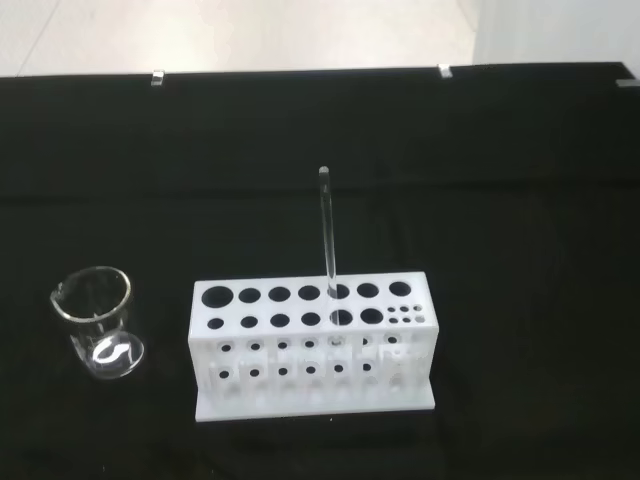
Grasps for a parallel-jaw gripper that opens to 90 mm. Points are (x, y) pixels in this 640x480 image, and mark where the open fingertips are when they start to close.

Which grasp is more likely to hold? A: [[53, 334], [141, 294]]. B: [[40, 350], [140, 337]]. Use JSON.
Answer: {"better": "A", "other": "slips"}

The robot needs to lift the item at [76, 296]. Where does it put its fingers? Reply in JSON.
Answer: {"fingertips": [[49, 330], [144, 296]]}

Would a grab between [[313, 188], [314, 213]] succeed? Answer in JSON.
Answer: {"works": true}

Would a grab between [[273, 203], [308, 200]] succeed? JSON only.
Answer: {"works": false, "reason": "misses"}

